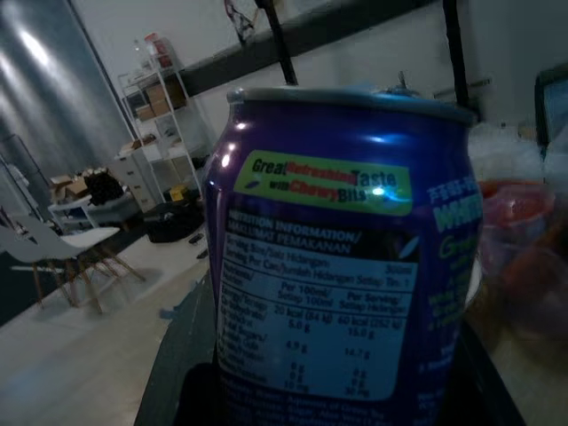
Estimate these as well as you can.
- Say whether point (84, 341) is located less than 30 cm from the camera that shot this. Answer yes or no.
- no
- How much is the distance from point (107, 356) to point (337, 201)?
- Close to 58.1 cm.
- Distance from point (525, 205) to point (234, 108)?
- Best guess: 39.0 cm.
- what depth is point (455, 289) at
- Maybe 6.1 cm.
- does point (107, 356) exceed 31 cm in distance from the camera
Answer yes or no.
- yes
- Quick one: depth of point (555, 122)?
- It's about 46.6 cm away.
- how far away is point (337, 201) from the camera in this shot
- I'd estimate 5.4 cm.
